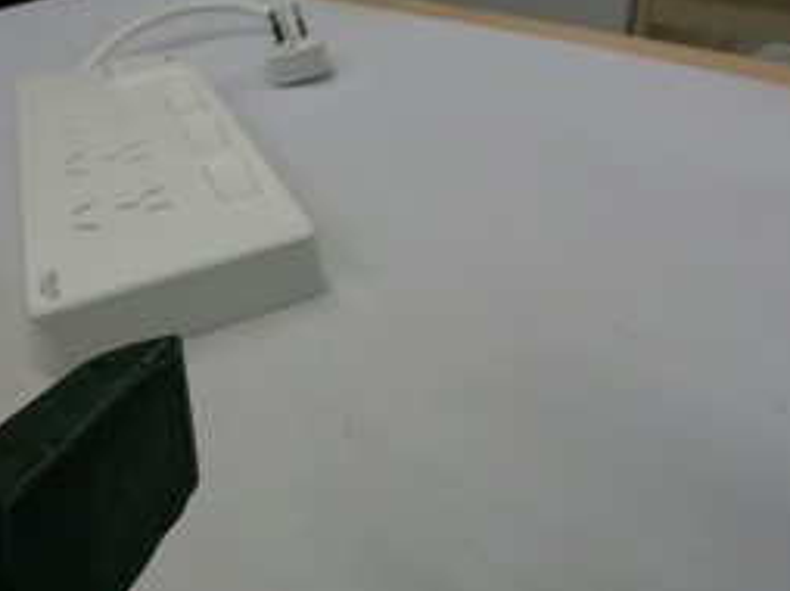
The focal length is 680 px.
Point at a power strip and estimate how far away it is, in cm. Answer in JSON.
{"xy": [169, 241], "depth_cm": 21.1}
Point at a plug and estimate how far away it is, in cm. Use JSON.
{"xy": [297, 54], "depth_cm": 36.8}
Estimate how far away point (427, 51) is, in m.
0.42
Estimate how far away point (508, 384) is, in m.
0.19
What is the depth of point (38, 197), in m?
0.24
